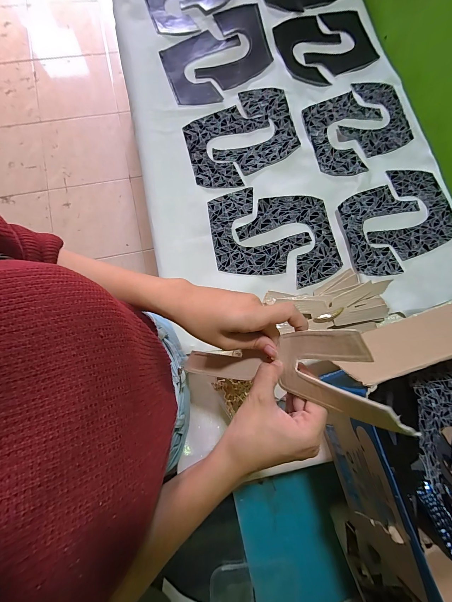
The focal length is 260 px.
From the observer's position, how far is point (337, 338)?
212 millimetres

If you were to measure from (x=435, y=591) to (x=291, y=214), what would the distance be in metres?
0.535

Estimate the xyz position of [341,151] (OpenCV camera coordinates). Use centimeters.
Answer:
(24.2, -31.4, 55.2)

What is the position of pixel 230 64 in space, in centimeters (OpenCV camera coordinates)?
(0.9, -53.5, 59.6)

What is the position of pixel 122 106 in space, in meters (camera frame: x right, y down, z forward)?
(-0.525, -0.990, 1.342)

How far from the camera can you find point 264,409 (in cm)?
23.4

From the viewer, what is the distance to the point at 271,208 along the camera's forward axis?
52.6cm

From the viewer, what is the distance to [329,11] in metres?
0.642

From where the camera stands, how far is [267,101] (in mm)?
571

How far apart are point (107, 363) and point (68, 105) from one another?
175.5 cm

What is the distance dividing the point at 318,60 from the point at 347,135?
0.214m

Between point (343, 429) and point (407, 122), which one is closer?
point (343, 429)

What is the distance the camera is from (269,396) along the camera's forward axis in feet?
0.785

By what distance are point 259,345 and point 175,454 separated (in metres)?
0.232

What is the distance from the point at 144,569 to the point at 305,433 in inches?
7.49

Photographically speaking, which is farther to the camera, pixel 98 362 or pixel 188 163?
pixel 188 163

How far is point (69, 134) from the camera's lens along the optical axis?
1345 mm

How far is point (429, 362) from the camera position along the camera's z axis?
31.1 cm

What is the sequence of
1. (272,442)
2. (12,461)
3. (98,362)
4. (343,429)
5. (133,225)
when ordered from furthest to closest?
(133,225), (343,429), (272,442), (98,362), (12,461)

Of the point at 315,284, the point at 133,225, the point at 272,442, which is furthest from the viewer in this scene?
the point at 133,225

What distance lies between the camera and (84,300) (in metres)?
0.182

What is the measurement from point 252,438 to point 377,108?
0.713m

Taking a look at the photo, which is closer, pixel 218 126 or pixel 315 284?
pixel 315 284
